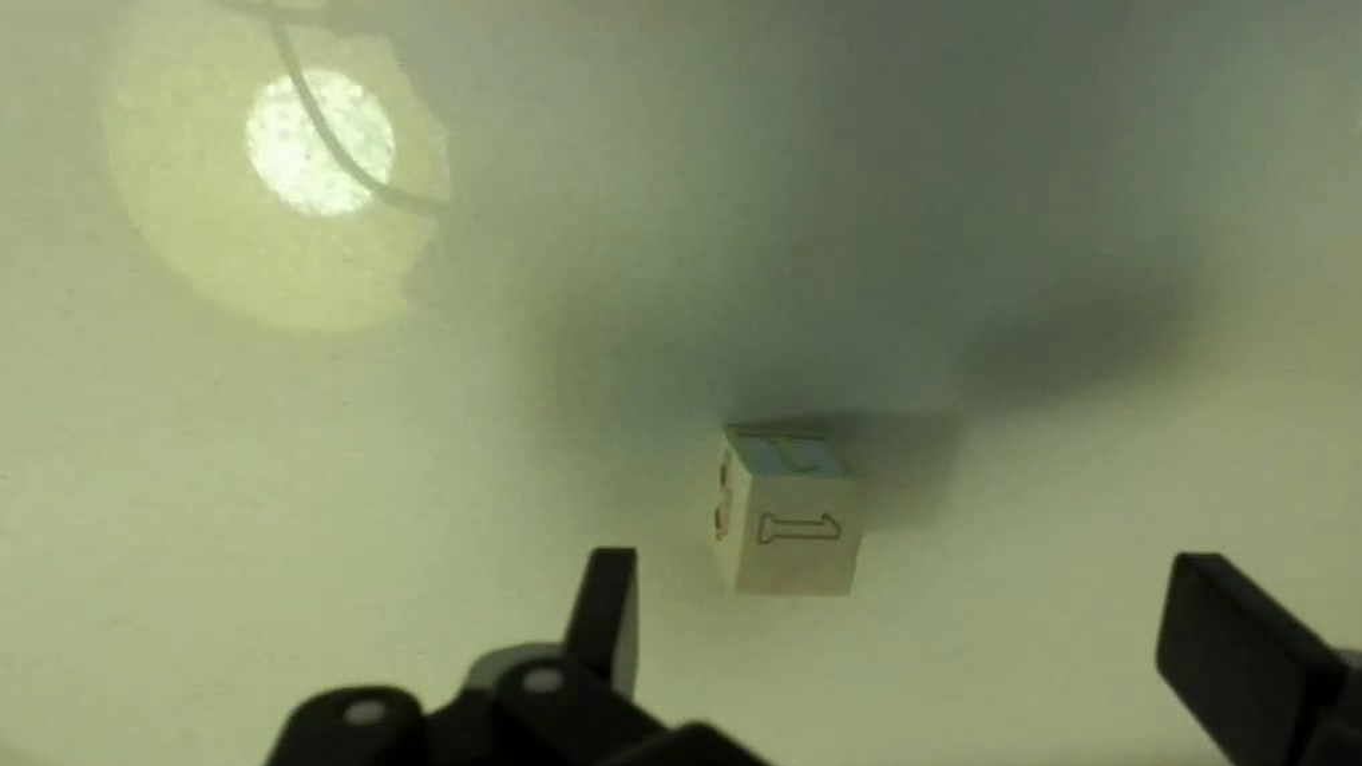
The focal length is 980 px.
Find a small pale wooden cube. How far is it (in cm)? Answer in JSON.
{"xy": [787, 516], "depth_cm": 21.6}
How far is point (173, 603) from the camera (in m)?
0.23
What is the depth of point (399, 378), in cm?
21.8
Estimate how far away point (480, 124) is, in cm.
20.0
